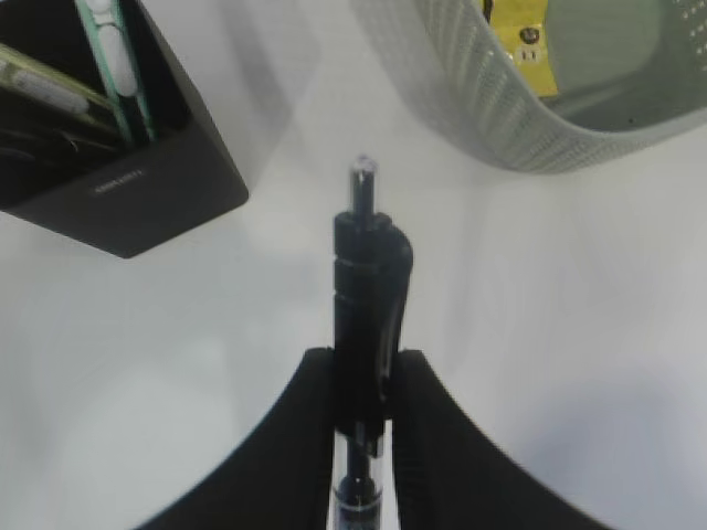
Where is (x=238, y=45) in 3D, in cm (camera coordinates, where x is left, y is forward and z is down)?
(6.5, 30.8, -11.3)

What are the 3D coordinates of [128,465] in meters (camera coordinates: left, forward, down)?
(0.110, 0.268, 0.107)

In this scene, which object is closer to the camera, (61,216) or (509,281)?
(61,216)

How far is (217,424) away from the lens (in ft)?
0.890

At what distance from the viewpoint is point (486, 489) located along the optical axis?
0.069 metres

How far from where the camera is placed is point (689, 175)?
29.4 centimetres

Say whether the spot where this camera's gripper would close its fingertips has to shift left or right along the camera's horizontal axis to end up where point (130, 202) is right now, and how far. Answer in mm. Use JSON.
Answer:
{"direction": "left", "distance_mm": 94}

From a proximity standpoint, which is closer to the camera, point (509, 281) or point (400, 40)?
point (509, 281)

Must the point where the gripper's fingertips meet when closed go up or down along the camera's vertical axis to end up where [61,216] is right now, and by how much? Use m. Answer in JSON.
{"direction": "up", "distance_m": 0.043}

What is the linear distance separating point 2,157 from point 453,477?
196 millimetres

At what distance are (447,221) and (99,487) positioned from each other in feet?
0.716

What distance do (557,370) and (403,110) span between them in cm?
15.9

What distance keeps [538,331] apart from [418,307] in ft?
0.205

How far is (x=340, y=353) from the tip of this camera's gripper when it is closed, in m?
0.015

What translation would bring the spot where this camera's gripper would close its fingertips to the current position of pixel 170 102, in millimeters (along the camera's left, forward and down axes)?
(75, 95, -89)

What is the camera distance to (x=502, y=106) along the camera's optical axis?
0.758ft

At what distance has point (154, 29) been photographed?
0.204 meters

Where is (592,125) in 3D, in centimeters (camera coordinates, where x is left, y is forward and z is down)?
(-12.9, 29.7, -6.5)

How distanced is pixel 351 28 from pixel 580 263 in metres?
0.180

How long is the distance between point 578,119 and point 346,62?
131mm

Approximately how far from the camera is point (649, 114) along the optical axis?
11.66 inches

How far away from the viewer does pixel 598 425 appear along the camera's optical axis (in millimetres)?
271

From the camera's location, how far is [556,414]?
0.893 feet

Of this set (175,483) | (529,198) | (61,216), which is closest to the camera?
(61,216)

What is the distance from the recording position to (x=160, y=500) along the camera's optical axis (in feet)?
0.870

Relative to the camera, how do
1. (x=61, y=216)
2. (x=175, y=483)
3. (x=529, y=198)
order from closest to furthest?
(x=61, y=216) < (x=175, y=483) < (x=529, y=198)

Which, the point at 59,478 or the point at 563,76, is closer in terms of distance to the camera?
the point at 59,478
